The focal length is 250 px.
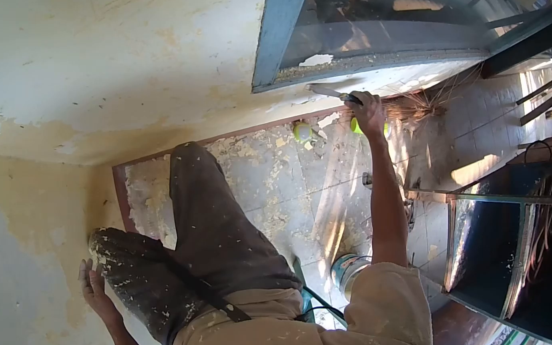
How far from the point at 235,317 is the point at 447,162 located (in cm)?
127.3

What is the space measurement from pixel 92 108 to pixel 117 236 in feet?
1.246

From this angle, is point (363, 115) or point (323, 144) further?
point (323, 144)

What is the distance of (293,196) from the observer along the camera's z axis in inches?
39.07

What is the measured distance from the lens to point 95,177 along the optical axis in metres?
0.639

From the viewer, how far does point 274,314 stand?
400 millimetres

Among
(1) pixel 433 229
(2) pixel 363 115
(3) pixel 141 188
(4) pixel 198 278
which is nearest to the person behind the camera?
(4) pixel 198 278

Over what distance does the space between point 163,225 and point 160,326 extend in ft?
1.779

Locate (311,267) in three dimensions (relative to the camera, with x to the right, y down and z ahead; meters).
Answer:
(0.161, 0.409, 0.997)

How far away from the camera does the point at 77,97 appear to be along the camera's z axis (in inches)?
9.18

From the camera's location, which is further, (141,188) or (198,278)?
(141,188)

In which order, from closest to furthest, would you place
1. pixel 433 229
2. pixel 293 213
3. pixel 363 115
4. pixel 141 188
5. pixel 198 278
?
pixel 198 278
pixel 363 115
pixel 141 188
pixel 293 213
pixel 433 229

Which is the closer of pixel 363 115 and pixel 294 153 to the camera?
pixel 363 115

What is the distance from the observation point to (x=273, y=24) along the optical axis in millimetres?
249

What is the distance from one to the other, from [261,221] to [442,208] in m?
0.968

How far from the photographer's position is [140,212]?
834 mm

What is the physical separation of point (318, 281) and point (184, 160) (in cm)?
79.6

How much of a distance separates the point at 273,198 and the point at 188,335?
2.158 ft

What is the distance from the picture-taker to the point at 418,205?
1066 millimetres

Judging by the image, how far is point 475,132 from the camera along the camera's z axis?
3.817ft

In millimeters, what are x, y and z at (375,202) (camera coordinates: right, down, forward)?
(195, 61, 454)

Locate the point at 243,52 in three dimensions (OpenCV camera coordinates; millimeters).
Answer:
(-41, -160, 300)

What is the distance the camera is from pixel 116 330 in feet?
1.063
